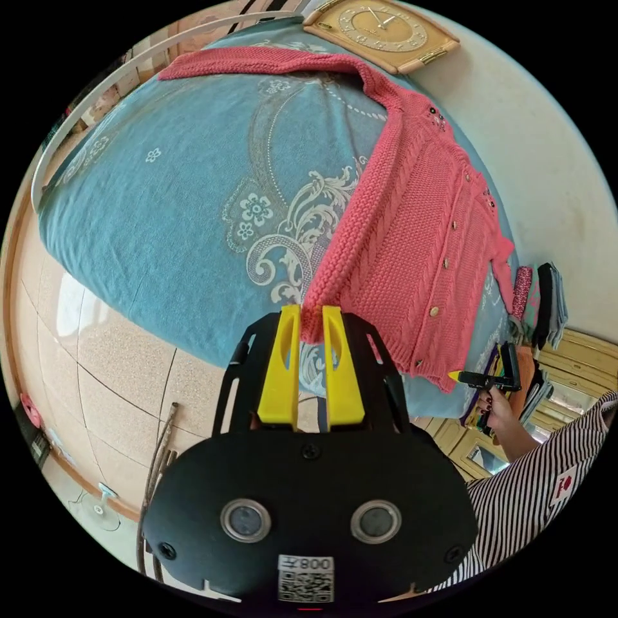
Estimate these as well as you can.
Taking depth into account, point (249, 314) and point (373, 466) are 16.1 centimetres apart.
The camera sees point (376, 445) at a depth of 4.7 centimetres.
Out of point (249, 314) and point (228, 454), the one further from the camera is point (249, 314).
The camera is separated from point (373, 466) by 4.2 centimetres.
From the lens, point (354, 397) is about 6.9 centimetres away.
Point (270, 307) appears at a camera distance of 17.5 centimetres.
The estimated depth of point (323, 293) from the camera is 12.9 centimetres.
